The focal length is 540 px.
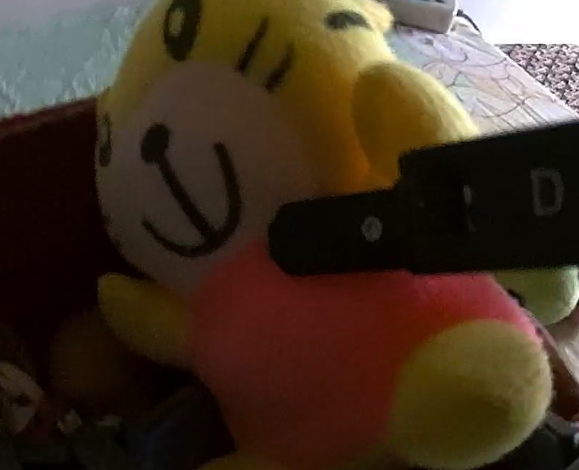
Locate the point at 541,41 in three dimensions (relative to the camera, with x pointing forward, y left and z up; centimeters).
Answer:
(98.5, -51.0, 41.3)

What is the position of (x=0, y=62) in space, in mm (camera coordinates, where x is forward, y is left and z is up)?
(440, 276, 164)

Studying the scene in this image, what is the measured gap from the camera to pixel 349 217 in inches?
4.26

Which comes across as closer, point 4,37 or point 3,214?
point 3,214

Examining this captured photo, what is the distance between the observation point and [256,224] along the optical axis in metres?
0.130

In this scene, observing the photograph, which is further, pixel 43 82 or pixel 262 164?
pixel 43 82

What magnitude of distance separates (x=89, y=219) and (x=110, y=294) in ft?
0.212

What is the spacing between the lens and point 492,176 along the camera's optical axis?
2.96 inches

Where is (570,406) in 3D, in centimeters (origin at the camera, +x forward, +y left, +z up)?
(13.9, -8.3, -5.1)

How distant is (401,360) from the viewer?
107 mm

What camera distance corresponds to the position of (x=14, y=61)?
0.444 meters

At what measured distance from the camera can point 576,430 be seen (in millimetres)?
94

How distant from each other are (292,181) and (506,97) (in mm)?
478

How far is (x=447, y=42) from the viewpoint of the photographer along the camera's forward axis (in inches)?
23.25

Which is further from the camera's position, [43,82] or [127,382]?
[43,82]

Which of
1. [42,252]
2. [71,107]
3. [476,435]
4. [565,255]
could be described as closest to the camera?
[565,255]

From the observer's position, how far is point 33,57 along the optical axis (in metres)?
0.451

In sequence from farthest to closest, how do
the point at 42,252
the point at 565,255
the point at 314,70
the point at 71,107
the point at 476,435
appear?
the point at 42,252 → the point at 71,107 → the point at 314,70 → the point at 476,435 → the point at 565,255

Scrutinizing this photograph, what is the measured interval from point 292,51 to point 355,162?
30 mm

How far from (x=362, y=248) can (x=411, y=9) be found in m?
0.562

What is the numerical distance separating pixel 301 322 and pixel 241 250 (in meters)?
0.026

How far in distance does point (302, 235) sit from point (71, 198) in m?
0.136

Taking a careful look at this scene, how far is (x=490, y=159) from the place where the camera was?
0.075 meters
